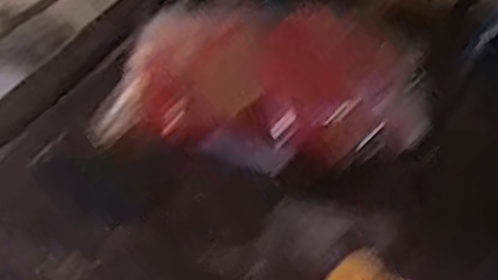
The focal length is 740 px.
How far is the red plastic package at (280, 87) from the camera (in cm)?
62.2
